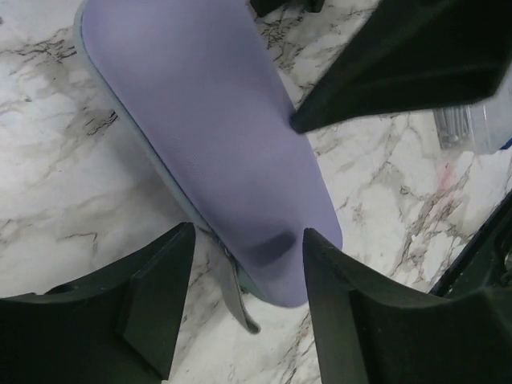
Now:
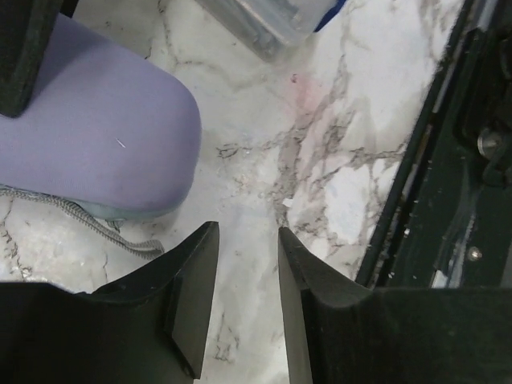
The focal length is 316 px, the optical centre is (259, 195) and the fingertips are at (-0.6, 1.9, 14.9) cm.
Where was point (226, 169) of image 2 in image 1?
[399, 201]
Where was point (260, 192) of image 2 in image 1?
[405, 224]
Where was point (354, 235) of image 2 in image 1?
[430, 277]
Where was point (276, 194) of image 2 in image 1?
[411, 229]
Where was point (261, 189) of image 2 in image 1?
[407, 223]
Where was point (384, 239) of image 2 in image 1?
[435, 290]
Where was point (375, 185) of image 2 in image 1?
[451, 251]
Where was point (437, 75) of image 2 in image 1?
[502, 203]
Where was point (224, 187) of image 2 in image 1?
[394, 211]
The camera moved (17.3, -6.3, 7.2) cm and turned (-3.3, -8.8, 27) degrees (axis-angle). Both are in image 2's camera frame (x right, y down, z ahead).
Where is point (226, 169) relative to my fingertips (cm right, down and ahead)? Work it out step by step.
Same point in image 1: (399, 201)
Lens distortion: small
Corrected for the turn = (399, 201) rotated by (3.3, 8.8, -27) degrees = (443, 101)
Parallax in x = 443 - 226 = 217 px
Pixels from centre = 443 - 259 = 184 px
Depth = (focal length * move right - pixels from centre * move ahead) / parallax = (316 * 17.3 - 184 * 7.2) / 217 = (5466.8 - 1324.8) / 217 = 4142 / 217 = 19.1 cm
Right of the camera = (x - centre x) * depth / focal length = (226 - 259) * 19.1 / 316 = -2.0 cm
Down from the camera = (y - centre y) * depth / focal length = (169 - 195) * 19.1 / 316 = -1.6 cm
Offset = (right, down, depth) - fingertips = (-2.0, -1.6, 19.1) - (-0.6, 1.9, 14.9) = (-1.4, -3.5, 4.2) cm
Between the fingers? no
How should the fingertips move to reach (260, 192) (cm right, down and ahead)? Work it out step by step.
Same point in image 1: (405, 224)
Lens distortion: small
Corrected for the turn = (405, 224) rotated by (3.3, 8.8, -27) degrees = (460, 120)
Parallax in x = 460 - 260 = 200 px
Pixels from centre = 460 - 259 = 201 px
Depth = (focal length * move right - pixels from centre * move ahead) / parallax = (316 * 17.3 - 201 * 7.2) / 200 = (5466.8 - 1447.2) / 200 = 4019.6 / 200 = 20.1 cm
Right of the camera = (x - centre x) * depth / focal length = (260 - 259) * 20.1 / 316 = 0.1 cm
Down from the camera = (y - centre y) * depth / focal length = (192 - 195) * 20.1 / 316 = -0.2 cm
Offset = (right, down, depth) - fingertips = (0.1, -0.2, 20.1) - (-0.6, 1.9, 14.9) = (0.7, -2.1, 5.2) cm
Between the fingers? no
